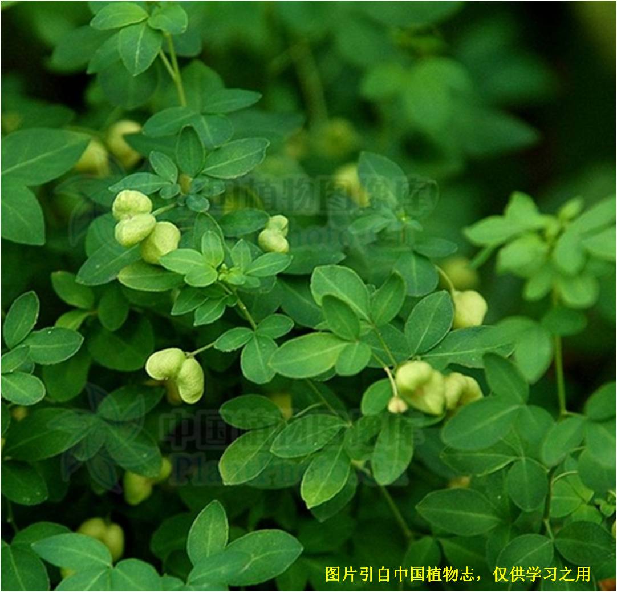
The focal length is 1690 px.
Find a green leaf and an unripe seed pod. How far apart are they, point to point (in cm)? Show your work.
Green leaf: pixel (459, 511), depth: about 27.0 cm
Unripe seed pod: pixel (190, 381), depth: about 26.3 cm
Difference in the image plane: about 4.7 cm
Depth difference = 27.0 - 26.3 = 0.7 cm
Distance = sqrt(difference in the image plane^2 + depth difference^2) = sqrt(4.7^2 + 0.7^2) = 4.8 cm
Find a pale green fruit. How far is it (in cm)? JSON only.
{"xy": [122, 143], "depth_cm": 32.0}
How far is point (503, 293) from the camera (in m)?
0.425
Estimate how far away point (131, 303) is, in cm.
29.0
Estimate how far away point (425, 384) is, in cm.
24.7
